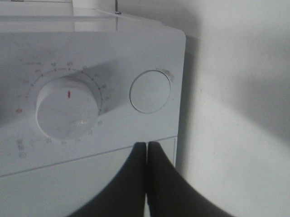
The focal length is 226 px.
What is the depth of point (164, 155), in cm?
10.1
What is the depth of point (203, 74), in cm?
18.6
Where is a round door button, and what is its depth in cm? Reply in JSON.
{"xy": [150, 91], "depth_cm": 18.0}
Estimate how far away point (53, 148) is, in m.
0.166
